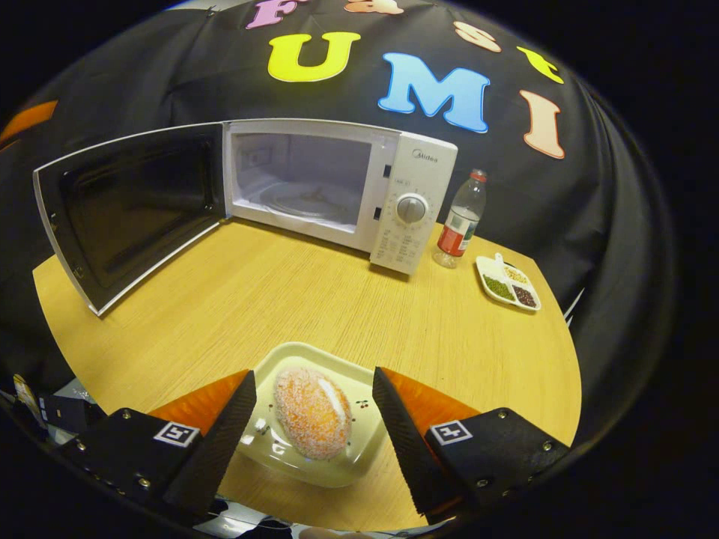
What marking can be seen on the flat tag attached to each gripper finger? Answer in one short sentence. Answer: Each tag has a black-and-white square marker printed on it.
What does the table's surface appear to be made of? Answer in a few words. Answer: Light wood or wood-effect laminate.
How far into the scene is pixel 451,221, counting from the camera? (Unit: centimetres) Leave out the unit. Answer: 44.7
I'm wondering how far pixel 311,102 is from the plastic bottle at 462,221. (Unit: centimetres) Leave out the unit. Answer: 60.7
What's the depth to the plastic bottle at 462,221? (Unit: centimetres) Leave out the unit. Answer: 43.2
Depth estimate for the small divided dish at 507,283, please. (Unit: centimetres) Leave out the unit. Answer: 45.1
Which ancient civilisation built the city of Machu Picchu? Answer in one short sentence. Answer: Machu Picchu was built by the Inca.
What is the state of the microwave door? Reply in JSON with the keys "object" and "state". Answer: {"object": "microwave door", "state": "open"}
